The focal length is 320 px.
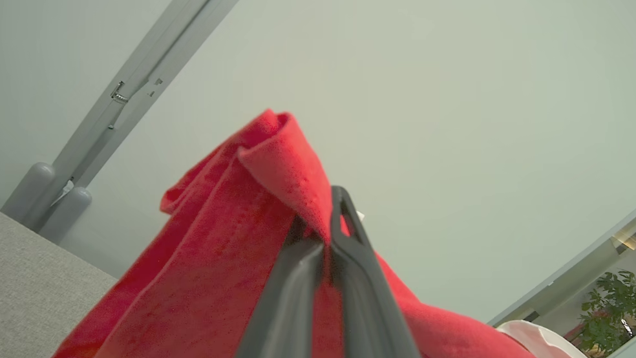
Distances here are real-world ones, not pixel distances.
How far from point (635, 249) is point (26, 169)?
16.219 feet

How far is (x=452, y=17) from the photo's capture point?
519 millimetres

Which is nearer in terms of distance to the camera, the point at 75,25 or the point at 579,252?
the point at 75,25

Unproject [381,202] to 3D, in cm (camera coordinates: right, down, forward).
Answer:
(12.6, 4.7, 63.3)

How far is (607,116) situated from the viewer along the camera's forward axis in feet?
2.082

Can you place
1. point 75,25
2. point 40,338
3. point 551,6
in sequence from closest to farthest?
1. point 40,338
2. point 75,25
3. point 551,6

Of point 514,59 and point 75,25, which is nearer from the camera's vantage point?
point 75,25

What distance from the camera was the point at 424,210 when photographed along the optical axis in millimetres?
654

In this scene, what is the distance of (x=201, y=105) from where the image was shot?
0.516 m

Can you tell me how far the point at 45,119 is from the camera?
48.0 cm

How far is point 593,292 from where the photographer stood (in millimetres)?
3565

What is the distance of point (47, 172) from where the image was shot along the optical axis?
0.499 m

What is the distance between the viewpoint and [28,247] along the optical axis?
0.991 ft

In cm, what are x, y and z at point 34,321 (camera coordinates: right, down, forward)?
(-23.8, 12.0, 25.3)

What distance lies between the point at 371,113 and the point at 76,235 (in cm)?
57.4

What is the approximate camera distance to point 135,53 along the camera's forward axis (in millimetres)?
466

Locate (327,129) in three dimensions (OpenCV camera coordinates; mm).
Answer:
(17, -87, 562)

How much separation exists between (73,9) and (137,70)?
0.367 feet

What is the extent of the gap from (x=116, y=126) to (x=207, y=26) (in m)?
0.216

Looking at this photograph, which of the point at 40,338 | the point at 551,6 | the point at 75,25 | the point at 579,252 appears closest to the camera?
the point at 40,338

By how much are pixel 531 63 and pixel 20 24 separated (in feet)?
2.691

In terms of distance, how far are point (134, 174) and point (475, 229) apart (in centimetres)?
68.5
